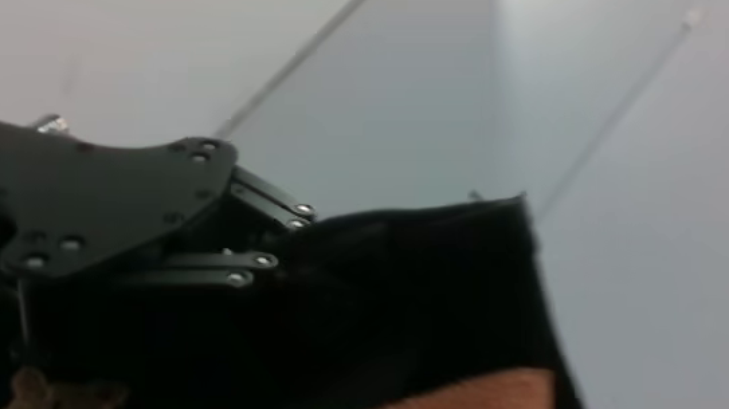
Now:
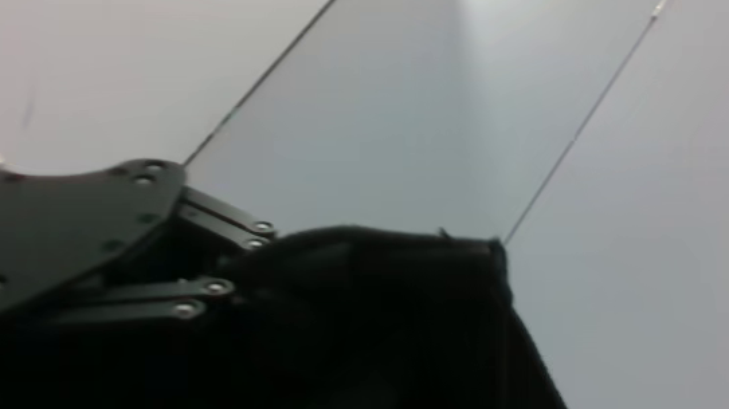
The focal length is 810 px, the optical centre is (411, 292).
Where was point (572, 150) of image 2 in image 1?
[596, 151]
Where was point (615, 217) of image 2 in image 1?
[634, 219]
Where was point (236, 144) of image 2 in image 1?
[269, 123]
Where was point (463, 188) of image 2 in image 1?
[488, 180]
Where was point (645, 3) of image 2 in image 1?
[678, 10]
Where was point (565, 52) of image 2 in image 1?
[597, 54]
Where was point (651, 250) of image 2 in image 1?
[667, 252]
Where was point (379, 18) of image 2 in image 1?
[415, 7]
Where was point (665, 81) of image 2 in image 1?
[692, 88]
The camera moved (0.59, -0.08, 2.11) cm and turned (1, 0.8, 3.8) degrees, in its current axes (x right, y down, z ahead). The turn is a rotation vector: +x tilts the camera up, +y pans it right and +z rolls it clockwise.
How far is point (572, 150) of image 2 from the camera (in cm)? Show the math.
In image 1: (596, 151)
Lens distortion: small
Corrected for the turn = (596, 151) rotated by (-1, -0.8, -3.8) degrees = (574, 154)
Shift in y = 154 - 150 = 4 px, too small to triangulate
Depth ≈ 69.2 cm
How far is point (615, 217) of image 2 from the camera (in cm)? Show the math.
In image 1: (634, 219)
Lens distortion: small
Corrected for the turn = (634, 219) rotated by (-1, -0.8, -3.8) degrees = (617, 219)
Shift in x = 617 - 615 = 2 px, too small to triangulate
Depth ≈ 63.8 cm
